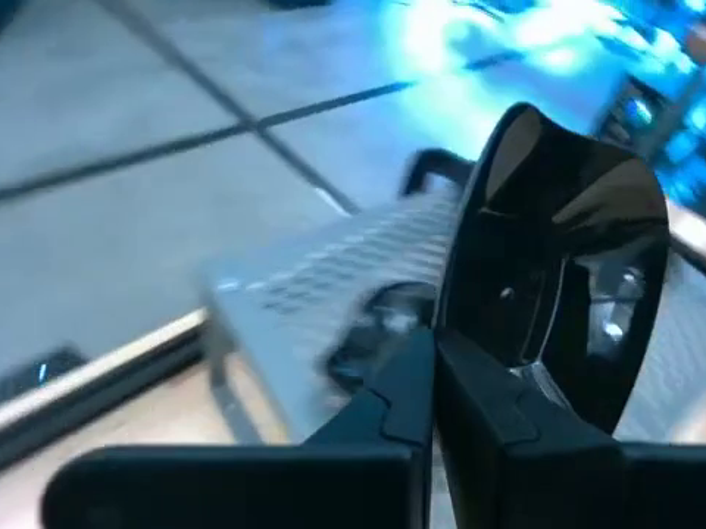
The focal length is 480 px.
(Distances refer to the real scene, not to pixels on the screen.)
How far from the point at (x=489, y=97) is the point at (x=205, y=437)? about 279 cm
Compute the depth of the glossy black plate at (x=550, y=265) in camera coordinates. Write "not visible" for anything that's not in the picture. about 15 cm
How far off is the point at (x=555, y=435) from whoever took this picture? about 6 cm
